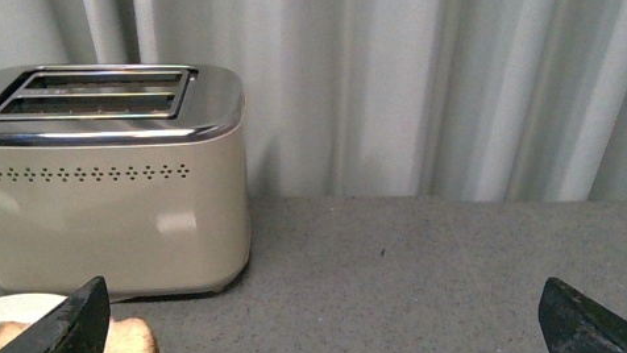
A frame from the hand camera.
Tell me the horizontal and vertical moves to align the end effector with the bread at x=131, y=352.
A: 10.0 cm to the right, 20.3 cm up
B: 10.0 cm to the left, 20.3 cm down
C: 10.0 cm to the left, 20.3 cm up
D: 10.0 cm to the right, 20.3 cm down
B: 10.0 cm to the left, 20.3 cm down
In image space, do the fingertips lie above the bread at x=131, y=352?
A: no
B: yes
B: yes
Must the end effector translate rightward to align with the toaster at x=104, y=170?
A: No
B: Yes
A: No
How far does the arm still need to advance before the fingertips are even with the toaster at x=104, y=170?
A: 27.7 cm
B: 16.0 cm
A: 27.7 cm
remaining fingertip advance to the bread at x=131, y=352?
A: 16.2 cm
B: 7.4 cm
A: 16.2 cm
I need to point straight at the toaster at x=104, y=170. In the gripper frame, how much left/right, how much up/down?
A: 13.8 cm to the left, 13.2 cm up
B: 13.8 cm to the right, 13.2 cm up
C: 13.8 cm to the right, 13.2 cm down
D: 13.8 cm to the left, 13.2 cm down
D: 13.8 cm to the left, 13.2 cm down
